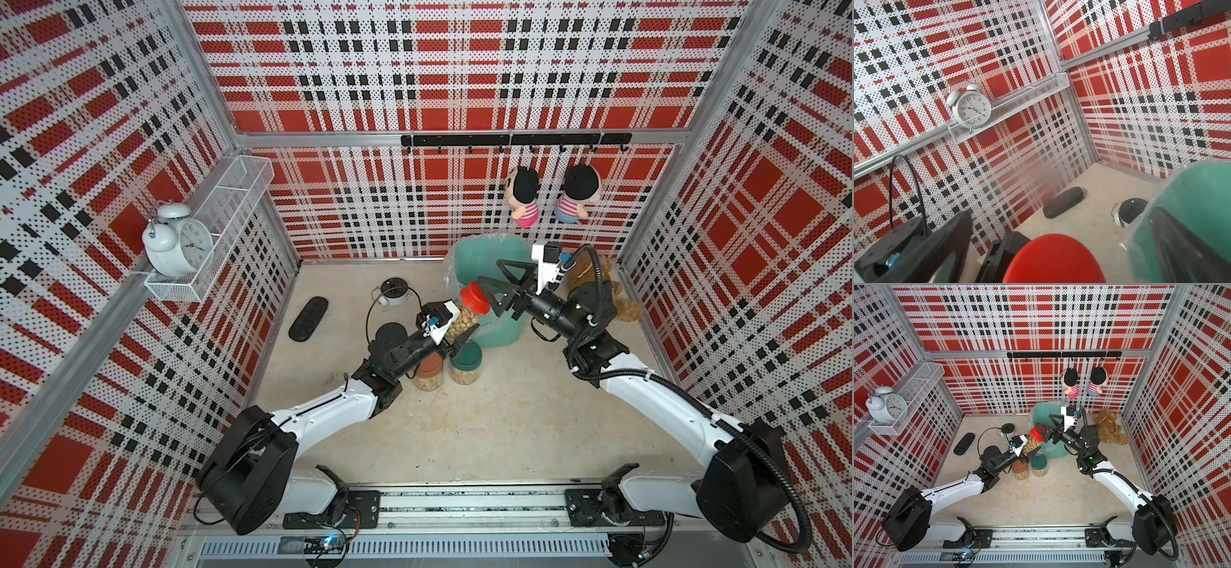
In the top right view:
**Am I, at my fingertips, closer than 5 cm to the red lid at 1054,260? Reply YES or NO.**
YES

